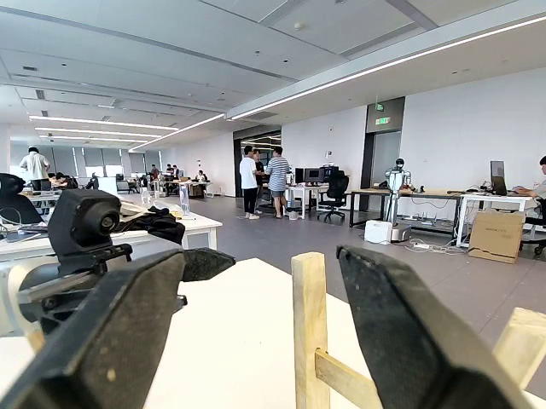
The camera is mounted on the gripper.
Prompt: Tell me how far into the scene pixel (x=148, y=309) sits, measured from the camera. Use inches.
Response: It's roughly 2.9 in from the lens.

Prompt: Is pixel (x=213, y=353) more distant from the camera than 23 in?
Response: nope

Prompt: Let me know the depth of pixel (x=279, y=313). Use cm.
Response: Pixel (x=279, y=313) sits about 51.4 cm away.

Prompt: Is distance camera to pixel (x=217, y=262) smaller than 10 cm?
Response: nope

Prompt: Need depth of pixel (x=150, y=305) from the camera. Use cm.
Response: Its depth is about 7.5 cm.

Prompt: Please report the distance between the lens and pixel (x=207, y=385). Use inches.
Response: Roughly 14.3 in from the viewpoint.

